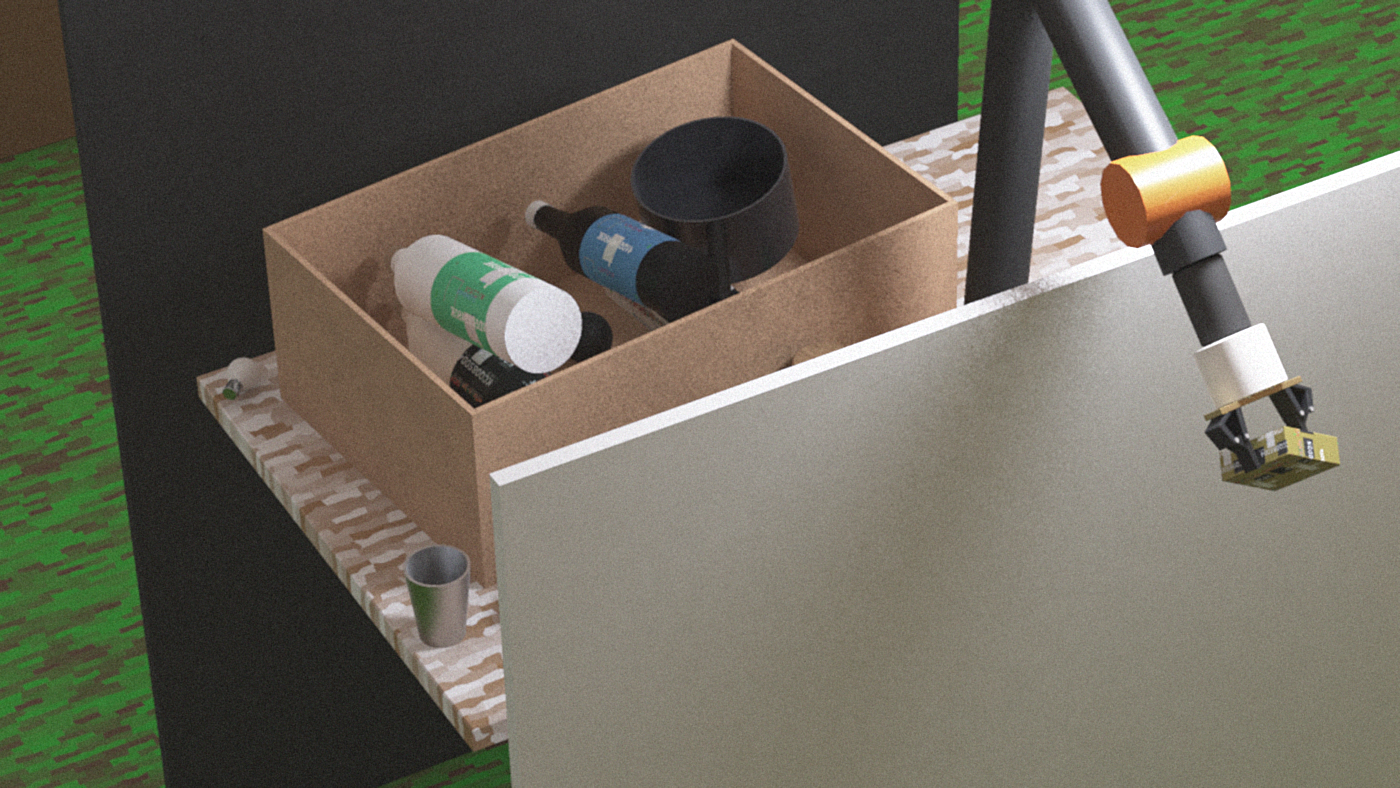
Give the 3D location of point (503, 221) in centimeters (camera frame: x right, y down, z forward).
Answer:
(-21.2, -18.6, 462.4)

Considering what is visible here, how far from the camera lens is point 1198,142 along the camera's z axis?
12.830 feet

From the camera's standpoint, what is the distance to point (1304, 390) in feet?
12.93

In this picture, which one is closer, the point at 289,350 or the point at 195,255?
the point at 289,350

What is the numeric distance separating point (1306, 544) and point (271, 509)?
1324mm

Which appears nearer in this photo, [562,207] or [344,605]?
[562,207]

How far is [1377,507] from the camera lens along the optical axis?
174.47 inches

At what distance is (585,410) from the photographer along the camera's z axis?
167.79 inches

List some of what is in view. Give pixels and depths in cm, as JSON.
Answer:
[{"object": "cup", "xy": [439, 593], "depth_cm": 417.9}, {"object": "box", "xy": [1283, 459], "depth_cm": 386.1}]

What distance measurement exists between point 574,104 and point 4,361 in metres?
1.81

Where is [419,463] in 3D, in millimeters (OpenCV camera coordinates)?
(-283, 70, 4322)

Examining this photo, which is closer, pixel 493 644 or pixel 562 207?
pixel 493 644

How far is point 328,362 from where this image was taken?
174.08 inches

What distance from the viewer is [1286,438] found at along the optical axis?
151.70 inches

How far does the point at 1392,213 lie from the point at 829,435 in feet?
2.10

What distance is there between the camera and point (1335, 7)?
22.441 ft

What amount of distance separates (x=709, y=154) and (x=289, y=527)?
0.80 m

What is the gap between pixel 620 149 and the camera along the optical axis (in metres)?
4.67
